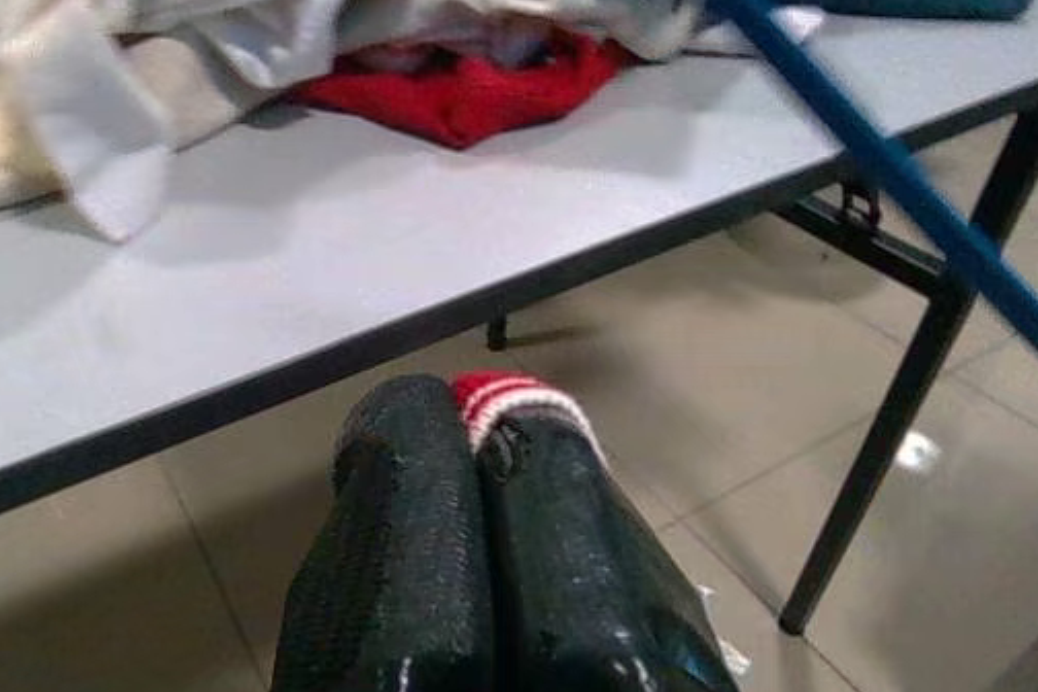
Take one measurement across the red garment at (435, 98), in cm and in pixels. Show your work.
Physical size ≈ 12.9 cm
Endpoints: (332, 111), (608, 79)
Size in pixels = sqrt((608 - 332)^2 + (111 - 79)^2) = 278 px
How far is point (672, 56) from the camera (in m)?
0.417
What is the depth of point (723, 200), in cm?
32.6
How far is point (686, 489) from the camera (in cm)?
106.4
